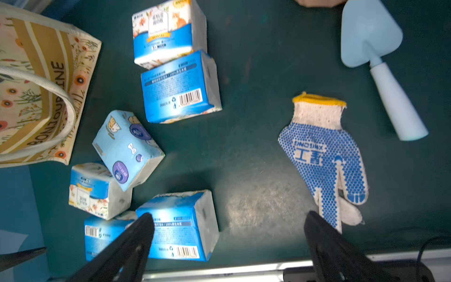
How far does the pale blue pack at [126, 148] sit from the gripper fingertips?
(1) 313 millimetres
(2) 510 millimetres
1
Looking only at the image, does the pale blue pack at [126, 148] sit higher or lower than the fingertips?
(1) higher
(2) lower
1
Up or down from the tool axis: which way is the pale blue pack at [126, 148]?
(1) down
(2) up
1
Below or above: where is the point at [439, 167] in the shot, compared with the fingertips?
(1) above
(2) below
1
